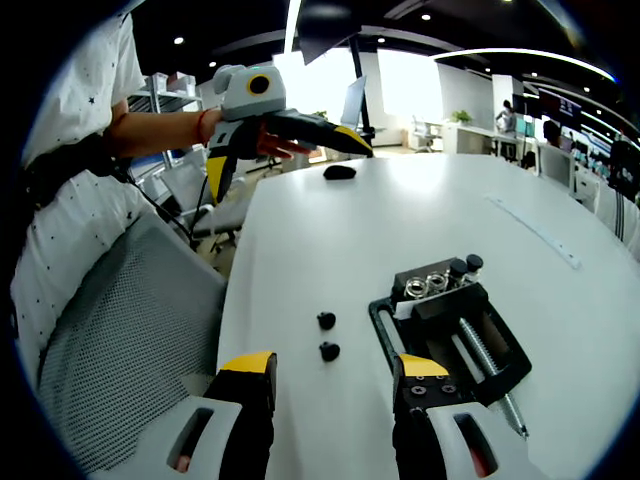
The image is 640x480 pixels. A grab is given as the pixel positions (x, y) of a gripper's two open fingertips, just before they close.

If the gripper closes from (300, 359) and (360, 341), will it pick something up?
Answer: Yes

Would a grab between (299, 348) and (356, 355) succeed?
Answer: No

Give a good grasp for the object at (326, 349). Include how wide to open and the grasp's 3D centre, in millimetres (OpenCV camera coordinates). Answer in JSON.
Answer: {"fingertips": [[321, 373], [334, 332]], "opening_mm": 46, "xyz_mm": [-2, 92, 186]}

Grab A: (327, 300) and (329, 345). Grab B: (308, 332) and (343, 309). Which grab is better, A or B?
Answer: B

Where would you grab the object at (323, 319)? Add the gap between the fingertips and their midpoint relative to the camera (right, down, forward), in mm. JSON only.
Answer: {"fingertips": [[317, 306], [337, 337]], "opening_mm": 47, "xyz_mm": [-4, 70, 215]}

